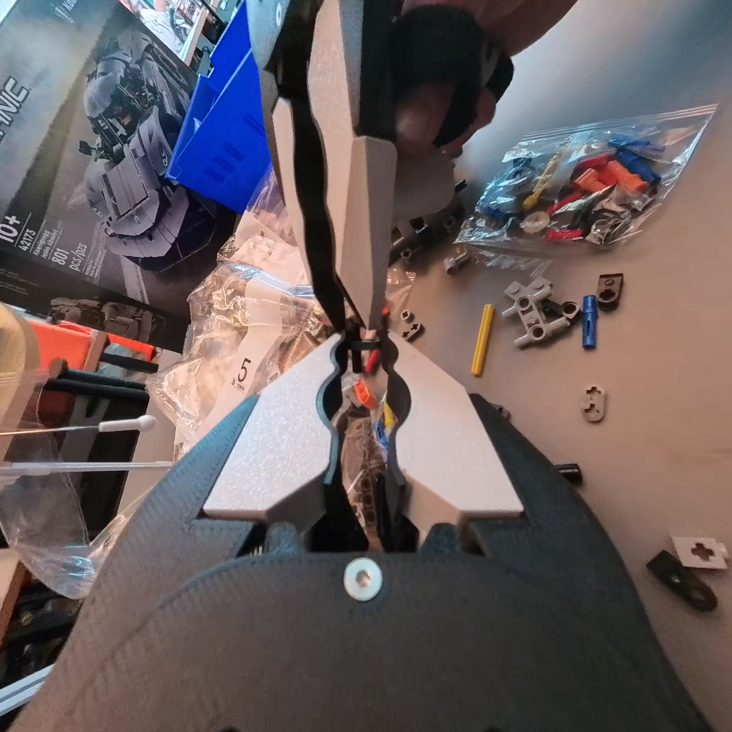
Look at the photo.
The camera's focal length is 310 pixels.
[request] I need to know if the grey connector seen at (532, 317) is closer than 0.062 m to the camera.
[reply] No.
[request] I need to know if the blue pin seen at (589, 321) is closer than 0.18 m to the camera.
[reply] Yes.
[request] I need to know if the yellow axle seen at (482, 339) is closer than 0.1 m to the camera.
[reply] No.
[request] I need to know if the blue bin seen at (225, 146) is closer than 0.7 m to the camera.
[reply] Yes.
[request] I need to know if the Lego assembly seen at (366, 471) is closer than 0.3 m to the camera.
[reply] Yes.
[request] I need to know if the surface at (637, 27) is closer than 0.09 m to the camera.
[reply] No.
[request] What's the distance from my viewpoint to the set box seen at (99, 158)? Report lengths in m.
[reply] Around 0.355 m.
[request] Say the depth of the surface at (536, 18). Report lengths in m.
[reply] Around 0.124 m.
